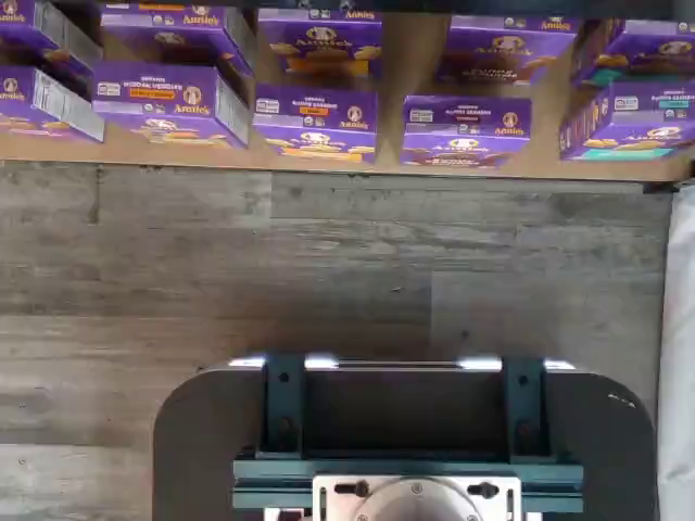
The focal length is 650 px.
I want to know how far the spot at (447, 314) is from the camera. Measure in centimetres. 100.0 centimetres
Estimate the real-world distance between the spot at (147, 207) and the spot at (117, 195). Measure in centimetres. 4.9 centimetres
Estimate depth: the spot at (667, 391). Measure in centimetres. 96.1 centimetres
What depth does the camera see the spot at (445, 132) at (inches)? 28.6 inches
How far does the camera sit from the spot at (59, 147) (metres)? 0.945 metres
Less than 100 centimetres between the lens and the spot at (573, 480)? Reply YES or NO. YES
